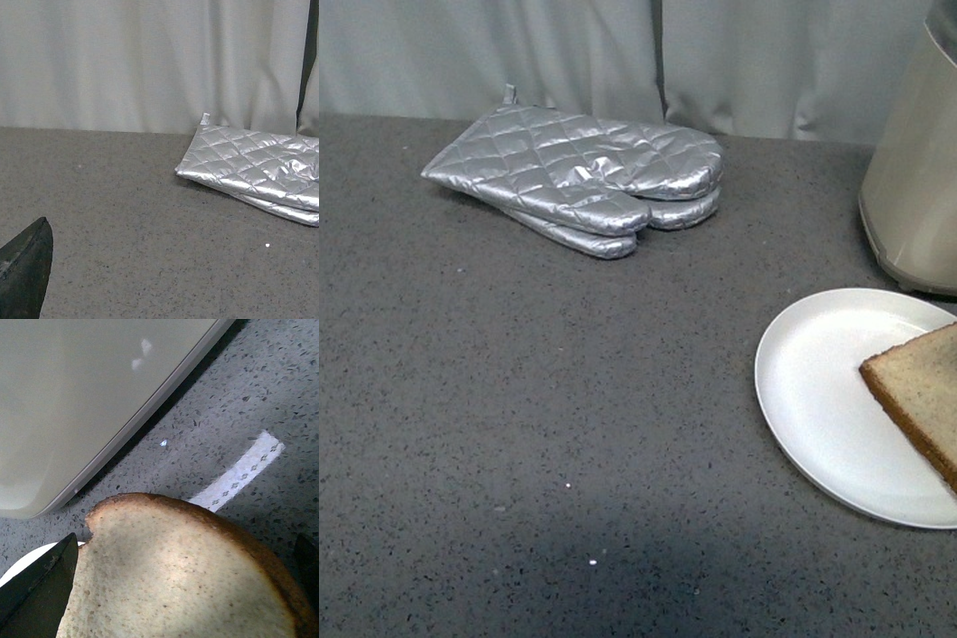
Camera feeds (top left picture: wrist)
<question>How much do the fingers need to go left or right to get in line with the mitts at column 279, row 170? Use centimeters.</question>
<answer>right 15.2</answer>
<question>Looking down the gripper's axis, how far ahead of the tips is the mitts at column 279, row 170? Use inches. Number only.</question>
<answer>14.0</answer>
